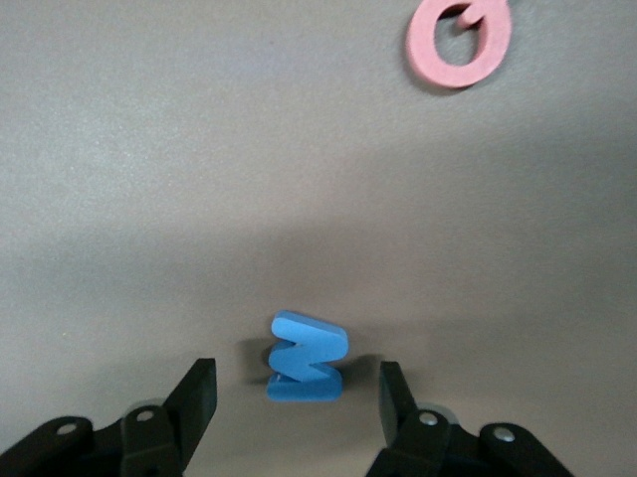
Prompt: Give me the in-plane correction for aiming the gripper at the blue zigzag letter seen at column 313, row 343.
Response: Right by 0.7 cm, then up by 2.2 cm.

